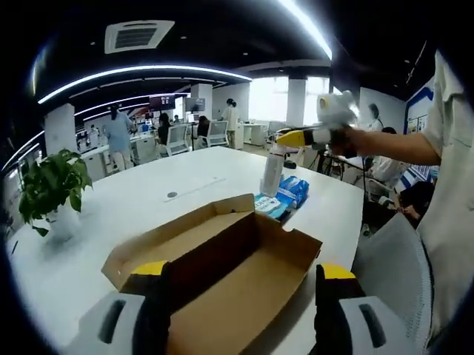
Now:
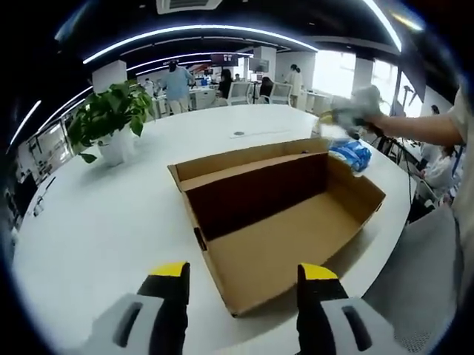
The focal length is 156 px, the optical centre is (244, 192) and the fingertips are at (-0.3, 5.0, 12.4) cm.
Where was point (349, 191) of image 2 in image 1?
[284, 243]
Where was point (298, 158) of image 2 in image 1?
[227, 227]
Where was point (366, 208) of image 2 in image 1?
[305, 256]
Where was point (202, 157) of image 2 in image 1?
[136, 237]
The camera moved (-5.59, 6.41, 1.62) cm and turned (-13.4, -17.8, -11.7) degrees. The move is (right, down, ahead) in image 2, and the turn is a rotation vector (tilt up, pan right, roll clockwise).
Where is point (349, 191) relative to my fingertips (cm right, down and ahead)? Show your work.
In image 1: (284, 243)
Lens distortion: too large to triangulate
Depth ~ 26.5 cm
Right of the camera ~ 21.2 cm
Down from the camera ~ -0.3 cm
From the fingertips = (right, down, depth) - fingertips = (21.2, -0.3, 26.5) - (-0.3, 5.0, 12.4) = (21.5, -5.3, 14.1) cm
Is that point where the fingertips would close? no
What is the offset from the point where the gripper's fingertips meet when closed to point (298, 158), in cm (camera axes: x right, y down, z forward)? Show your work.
In image 1: (227, 227)
Lens distortion: too large to triangulate
Depth ~ 25.6 cm
Right of the camera ~ 9.3 cm
Down from the camera ~ -5.9 cm
From the fingertips = (right, down, depth) - fingertips = (9.3, -5.9, 25.6) - (-0.3, 5.0, 12.4) = (9.6, -10.9, 13.2) cm
Is that point where the fingertips would close? no
